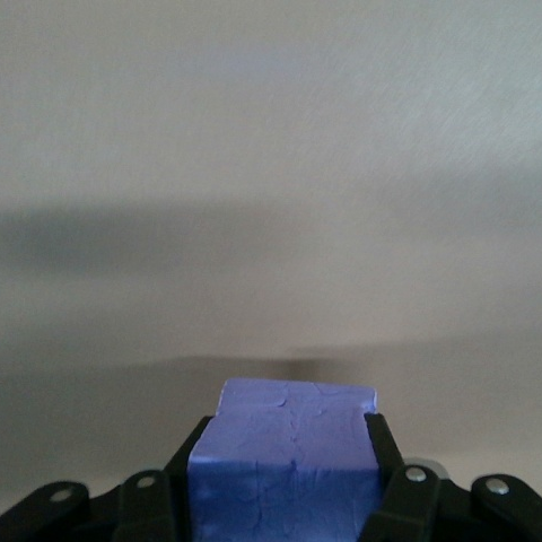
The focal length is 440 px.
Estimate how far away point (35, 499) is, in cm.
10.2
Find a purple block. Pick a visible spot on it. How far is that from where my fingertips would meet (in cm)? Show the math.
Where the fingertips would meet: at (293, 431), depth ≈ 16.4 cm
Purple block: at (282, 463), depth ≈ 12.4 cm
Ahead = object depth - fingertip depth = 12.4 - 16.4 = -4.0 cm
Right of the fingertips ≈ 0.0 cm
Down from the fingertips ≈ -0.5 cm
Total distance = sqrt(ahead^2 + right^2 + down^2) = sqrt((-4.0)^2 + 0.0^2 + (-0.5)^2) = 4.0 cm
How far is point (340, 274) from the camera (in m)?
0.206
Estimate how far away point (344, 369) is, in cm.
21.6
